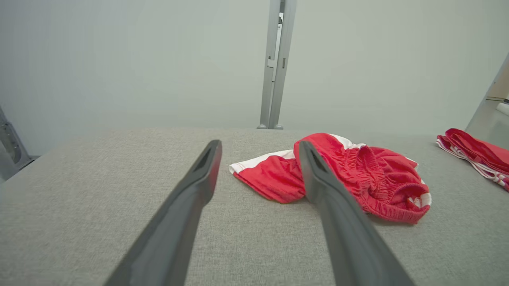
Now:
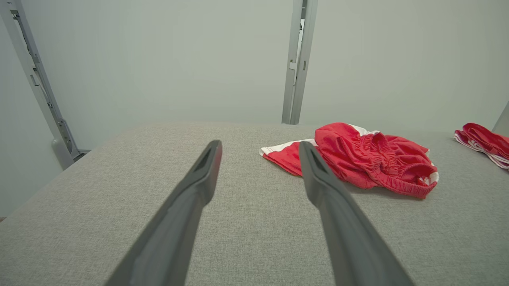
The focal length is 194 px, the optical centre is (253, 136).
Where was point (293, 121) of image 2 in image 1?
[271, 125]
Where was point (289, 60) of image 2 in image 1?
[267, 57]
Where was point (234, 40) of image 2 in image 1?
[205, 33]
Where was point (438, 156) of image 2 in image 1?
[424, 167]
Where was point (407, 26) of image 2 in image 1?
[388, 24]
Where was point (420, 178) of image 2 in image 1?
[409, 198]
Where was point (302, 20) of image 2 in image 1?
[281, 14]
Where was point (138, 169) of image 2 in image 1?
[74, 197]
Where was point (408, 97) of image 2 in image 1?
[387, 98]
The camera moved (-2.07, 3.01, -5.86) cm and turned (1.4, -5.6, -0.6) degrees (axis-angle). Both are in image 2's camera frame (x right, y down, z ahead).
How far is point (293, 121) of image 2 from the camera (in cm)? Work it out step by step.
Match in image 1: (271, 125)
Lens distortion: small
With the camera's turn undone = (271, 125) rotated by (-1.4, 5.6, 0.6) degrees = (290, 130)
Parallax in y = 130 - 121 = 9 px, too small to triangulate
Depth ≈ 85.1 cm
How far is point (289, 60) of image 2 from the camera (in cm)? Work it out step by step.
Match in image 1: (267, 57)
Lens distortion: small
With the camera's turn undone = (267, 57) rotated by (-1.4, 5.6, 0.6) degrees = (287, 62)
Parallax in x = 287 - 289 = -2 px, too small to triangulate
Depth ≈ 73.9 cm
